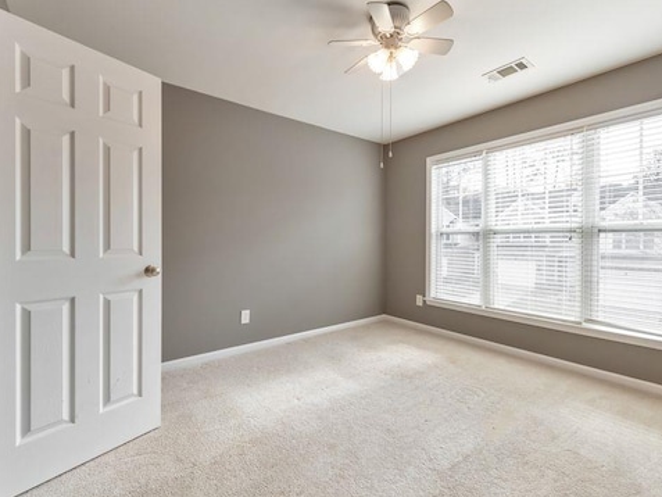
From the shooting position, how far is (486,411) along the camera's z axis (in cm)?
213

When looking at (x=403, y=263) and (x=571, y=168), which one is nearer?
(x=571, y=168)

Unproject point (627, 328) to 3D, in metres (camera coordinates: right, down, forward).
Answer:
(2.31, 0.63, 2.59)

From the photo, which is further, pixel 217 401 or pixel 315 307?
pixel 315 307

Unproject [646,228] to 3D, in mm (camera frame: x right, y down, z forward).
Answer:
(2348, -149, 2497)

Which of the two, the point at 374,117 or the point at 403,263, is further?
the point at 403,263

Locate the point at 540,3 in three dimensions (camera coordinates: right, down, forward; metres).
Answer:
(1.20, -1.41, 1.90)

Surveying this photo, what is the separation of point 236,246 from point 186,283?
1.93 ft

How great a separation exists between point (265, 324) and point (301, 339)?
0.49 m

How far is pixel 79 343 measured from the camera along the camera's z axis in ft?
4.80

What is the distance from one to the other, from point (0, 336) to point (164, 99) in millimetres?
2157

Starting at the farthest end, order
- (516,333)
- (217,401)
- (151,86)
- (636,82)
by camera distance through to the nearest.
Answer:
1. (516,333)
2. (636,82)
3. (217,401)
4. (151,86)

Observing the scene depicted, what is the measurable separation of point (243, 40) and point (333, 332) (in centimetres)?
304

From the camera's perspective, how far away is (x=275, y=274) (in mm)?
3393

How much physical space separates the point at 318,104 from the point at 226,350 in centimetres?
260

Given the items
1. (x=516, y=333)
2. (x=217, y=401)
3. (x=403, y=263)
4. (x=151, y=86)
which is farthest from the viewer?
(x=403, y=263)

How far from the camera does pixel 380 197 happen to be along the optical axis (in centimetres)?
448

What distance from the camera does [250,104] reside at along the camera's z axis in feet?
10.2

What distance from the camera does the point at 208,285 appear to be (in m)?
2.92

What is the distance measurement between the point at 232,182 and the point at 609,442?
3.31m

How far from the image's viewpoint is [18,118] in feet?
4.26

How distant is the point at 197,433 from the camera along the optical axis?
177cm

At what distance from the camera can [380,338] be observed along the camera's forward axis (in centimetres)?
368
